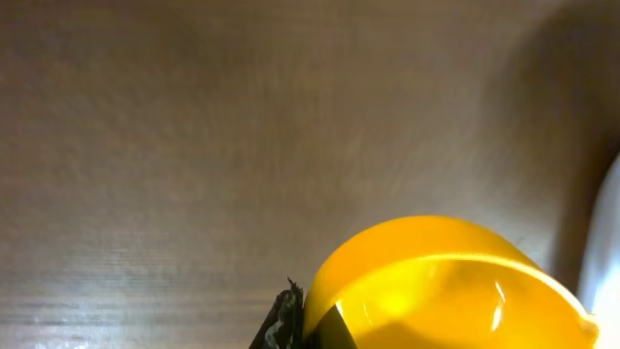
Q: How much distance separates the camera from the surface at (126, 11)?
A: Somewhere near 178 mm.
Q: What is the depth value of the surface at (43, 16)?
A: Roughly 177 mm from the viewpoint.
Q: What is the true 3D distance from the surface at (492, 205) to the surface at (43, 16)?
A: They're about 252 mm apart.
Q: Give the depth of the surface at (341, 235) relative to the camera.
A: I'd say 203 mm.
